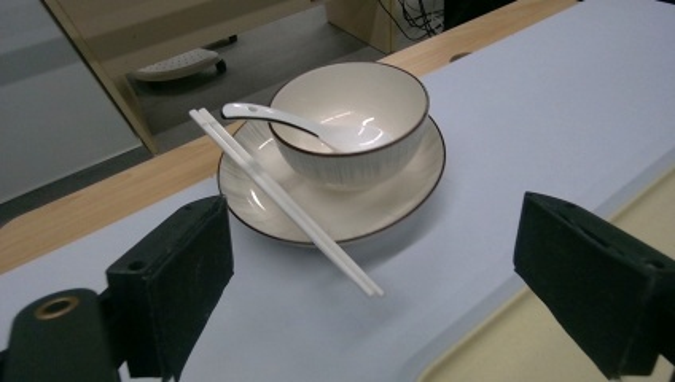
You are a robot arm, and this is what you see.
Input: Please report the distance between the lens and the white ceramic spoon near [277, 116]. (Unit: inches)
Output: That's 9.2 in.
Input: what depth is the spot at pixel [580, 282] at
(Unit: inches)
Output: The spot at pixel [580, 282] sits about 2.8 in away.
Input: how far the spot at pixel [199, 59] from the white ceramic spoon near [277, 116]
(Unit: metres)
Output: 1.533 m or so.
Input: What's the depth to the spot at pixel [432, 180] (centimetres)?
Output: Looks like 24.2 cm.
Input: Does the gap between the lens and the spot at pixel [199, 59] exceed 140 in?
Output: nope
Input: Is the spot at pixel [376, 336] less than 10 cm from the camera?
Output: nope
